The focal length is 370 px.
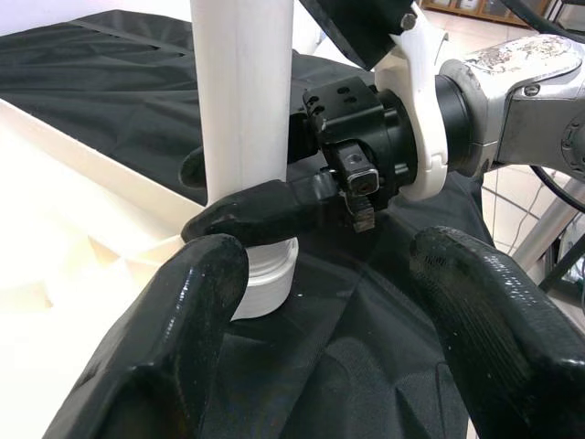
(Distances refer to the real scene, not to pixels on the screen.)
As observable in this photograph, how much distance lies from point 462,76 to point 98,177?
0.732 feet

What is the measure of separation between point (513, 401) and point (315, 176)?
108 mm

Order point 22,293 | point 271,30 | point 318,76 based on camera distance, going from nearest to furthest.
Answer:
point 271,30, point 22,293, point 318,76

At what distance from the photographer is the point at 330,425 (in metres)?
0.158

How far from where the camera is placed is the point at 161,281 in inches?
2.74

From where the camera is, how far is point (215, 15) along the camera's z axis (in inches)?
4.86

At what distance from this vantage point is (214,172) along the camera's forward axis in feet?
0.527

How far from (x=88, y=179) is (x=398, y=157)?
0.205 m

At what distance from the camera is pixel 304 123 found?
7.08 inches

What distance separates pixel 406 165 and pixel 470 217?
155 millimetres

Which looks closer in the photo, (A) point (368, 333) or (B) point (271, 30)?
(B) point (271, 30)

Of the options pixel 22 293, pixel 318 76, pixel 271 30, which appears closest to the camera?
pixel 271 30

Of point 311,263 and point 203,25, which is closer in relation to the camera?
point 203,25

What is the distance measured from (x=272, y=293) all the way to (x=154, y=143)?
6.85 inches

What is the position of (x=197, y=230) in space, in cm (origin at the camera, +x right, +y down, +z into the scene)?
(-4.1, 0.4, 15.4)

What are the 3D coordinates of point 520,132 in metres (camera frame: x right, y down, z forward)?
(0.100, -0.039, 0.165)

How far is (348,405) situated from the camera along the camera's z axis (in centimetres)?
16.5

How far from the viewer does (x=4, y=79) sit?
0.352 m

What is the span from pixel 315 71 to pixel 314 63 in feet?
0.090

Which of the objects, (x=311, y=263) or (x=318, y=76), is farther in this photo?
(x=318, y=76)

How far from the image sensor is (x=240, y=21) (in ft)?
0.405

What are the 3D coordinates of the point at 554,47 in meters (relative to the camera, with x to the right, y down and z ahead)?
(0.114, -0.077, 0.165)

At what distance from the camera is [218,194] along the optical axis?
16.6 centimetres
